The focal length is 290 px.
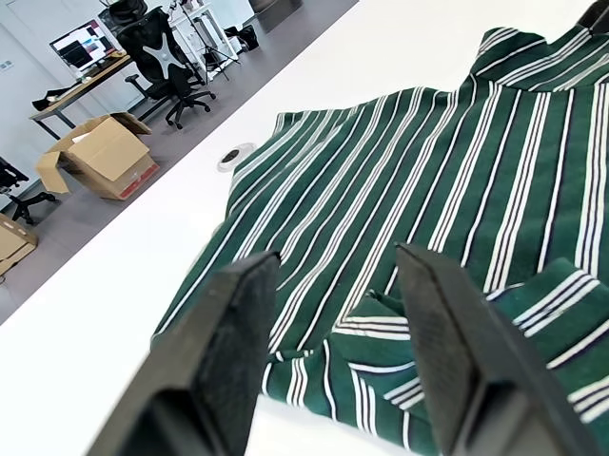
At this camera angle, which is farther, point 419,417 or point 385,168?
point 385,168

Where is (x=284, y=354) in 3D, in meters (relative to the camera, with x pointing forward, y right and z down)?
(0.171, -0.019, 0.067)

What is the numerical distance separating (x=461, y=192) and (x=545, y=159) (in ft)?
0.19

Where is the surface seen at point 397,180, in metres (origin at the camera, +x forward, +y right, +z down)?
(0.243, 0.068, -0.052)

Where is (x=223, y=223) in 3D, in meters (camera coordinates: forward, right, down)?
(0.297, -0.096, -0.020)

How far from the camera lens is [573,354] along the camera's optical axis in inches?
4.76

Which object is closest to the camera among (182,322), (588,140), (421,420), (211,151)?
(182,322)

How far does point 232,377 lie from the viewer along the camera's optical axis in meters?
0.06

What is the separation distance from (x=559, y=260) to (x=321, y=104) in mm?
347

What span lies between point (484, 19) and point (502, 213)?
374mm

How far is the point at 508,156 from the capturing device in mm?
214

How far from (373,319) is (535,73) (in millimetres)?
276

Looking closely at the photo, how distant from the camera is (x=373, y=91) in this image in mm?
369

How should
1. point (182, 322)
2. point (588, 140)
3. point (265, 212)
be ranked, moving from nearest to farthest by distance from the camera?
point (182, 322) < point (588, 140) < point (265, 212)

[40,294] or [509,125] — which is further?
[40,294]

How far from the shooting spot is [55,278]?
1.159ft

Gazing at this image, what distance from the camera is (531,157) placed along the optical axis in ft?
0.67

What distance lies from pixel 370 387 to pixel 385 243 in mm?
97

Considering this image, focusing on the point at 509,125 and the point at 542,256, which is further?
the point at 509,125

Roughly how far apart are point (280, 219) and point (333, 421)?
0.561ft

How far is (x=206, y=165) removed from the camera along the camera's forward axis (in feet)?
1.34

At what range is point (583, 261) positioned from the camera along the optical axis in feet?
0.49

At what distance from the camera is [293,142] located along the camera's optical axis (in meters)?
0.36
